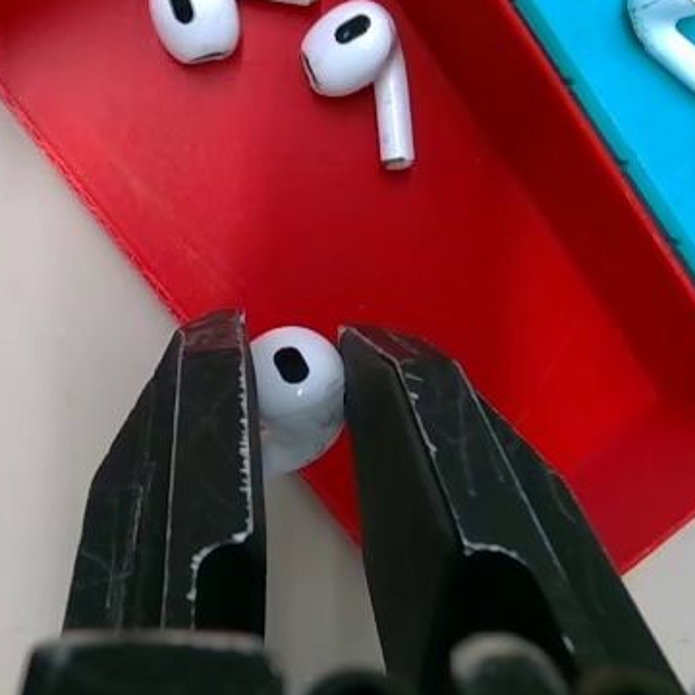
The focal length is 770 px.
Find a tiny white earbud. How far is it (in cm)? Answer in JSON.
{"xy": [290, 389], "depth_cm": 9.5}
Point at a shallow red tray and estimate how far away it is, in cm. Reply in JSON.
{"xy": [485, 261], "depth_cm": 14.8}
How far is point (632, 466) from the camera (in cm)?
14.4
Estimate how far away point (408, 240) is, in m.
0.147
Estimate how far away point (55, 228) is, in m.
0.142
